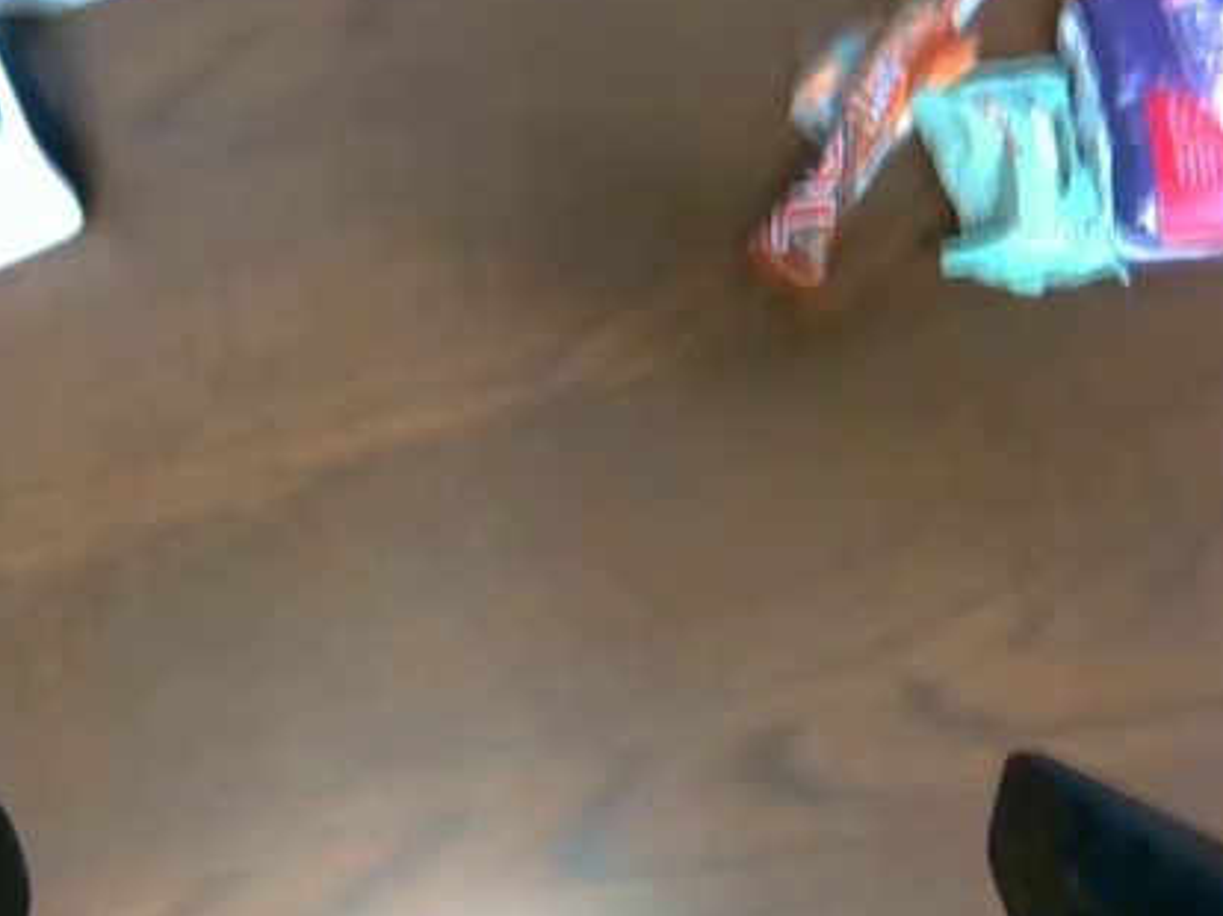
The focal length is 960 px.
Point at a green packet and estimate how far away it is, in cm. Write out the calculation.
Pixel: (1029, 190)
Opposite edges: (996, 67), (1040, 293)
Size in the image = √((1040 - 996)² + (293 - 67)²) = 230 px
True size ≈ 11.2 cm
Depth = focal length · true size / size in the image = 960 · 11.2 / 230 = 46.7 cm
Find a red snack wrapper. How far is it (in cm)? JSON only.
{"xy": [923, 51], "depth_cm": 44.3}
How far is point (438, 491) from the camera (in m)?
0.48
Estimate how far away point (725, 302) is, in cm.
48.4
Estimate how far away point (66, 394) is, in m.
0.53
